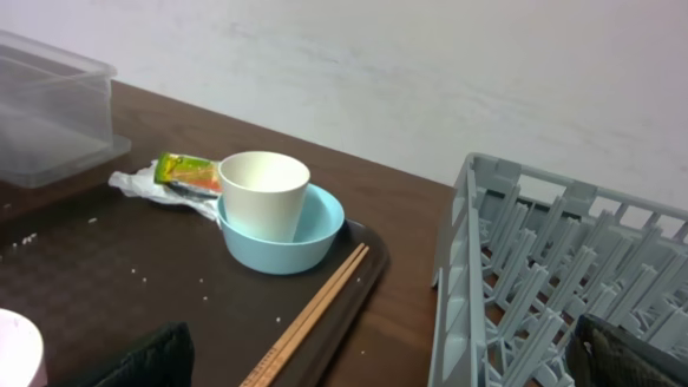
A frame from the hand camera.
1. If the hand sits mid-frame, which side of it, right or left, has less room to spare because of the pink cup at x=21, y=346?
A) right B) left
B
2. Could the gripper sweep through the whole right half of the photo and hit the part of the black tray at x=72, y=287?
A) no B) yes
A
